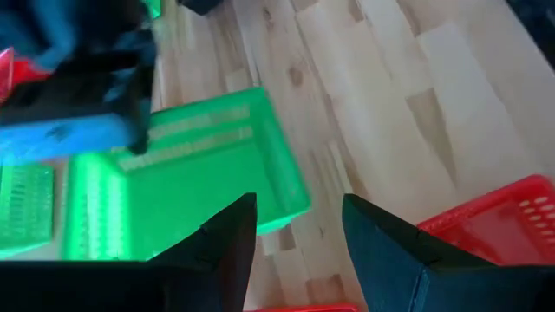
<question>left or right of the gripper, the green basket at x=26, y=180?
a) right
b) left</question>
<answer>b)</answer>
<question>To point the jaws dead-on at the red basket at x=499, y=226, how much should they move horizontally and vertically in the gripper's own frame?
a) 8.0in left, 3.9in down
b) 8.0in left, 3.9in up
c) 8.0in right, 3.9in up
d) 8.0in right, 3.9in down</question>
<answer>d)</answer>
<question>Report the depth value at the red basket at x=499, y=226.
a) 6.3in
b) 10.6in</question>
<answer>b)</answer>
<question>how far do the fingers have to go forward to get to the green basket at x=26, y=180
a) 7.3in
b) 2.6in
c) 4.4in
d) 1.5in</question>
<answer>a)</answer>
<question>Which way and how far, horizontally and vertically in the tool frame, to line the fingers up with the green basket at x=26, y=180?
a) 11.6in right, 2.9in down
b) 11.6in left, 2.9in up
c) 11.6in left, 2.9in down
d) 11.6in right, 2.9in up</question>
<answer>c)</answer>
